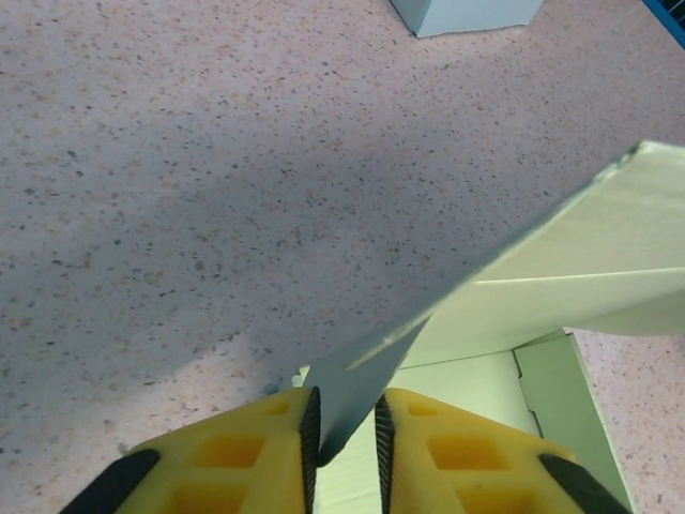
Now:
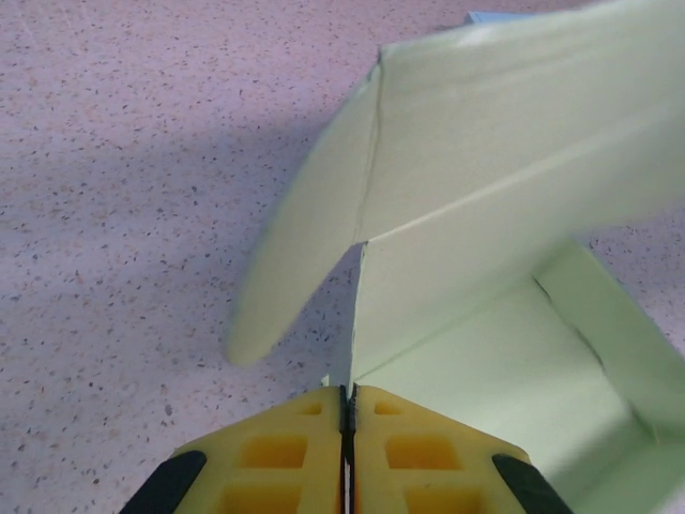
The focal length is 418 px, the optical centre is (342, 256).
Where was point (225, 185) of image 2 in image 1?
[115, 144]
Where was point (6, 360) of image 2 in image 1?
out of view
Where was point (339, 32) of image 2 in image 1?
out of view
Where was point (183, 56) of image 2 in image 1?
out of view
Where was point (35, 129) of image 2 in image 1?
out of view
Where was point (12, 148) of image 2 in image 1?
out of view
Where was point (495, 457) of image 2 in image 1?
on the gripper
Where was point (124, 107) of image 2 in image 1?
out of view
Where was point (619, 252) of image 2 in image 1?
[542, 164]
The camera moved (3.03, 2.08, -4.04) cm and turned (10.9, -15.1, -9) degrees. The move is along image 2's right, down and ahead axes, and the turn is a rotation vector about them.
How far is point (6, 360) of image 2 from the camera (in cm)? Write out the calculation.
In image 1: out of view, so can't triangulate
Estimated depth: about 20.9 cm
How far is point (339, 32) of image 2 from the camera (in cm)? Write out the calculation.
In image 1: out of view, so can't triangulate
Estimated depth: about 39.8 cm
